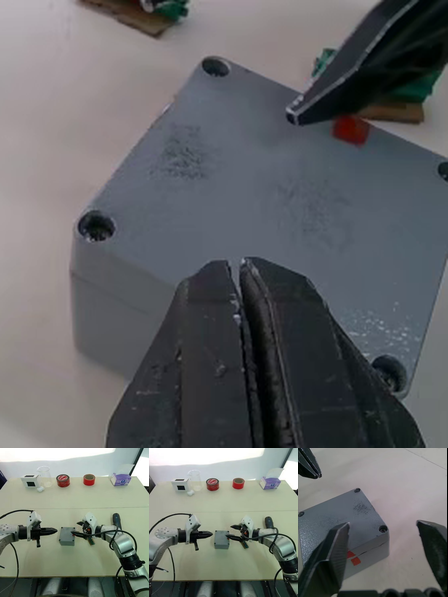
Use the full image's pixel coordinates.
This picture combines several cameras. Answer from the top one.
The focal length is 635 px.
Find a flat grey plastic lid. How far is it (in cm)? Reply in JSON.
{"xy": [280, 192], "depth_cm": 13.3}
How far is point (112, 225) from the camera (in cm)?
12.3
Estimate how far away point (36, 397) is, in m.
0.14
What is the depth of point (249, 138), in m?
0.14
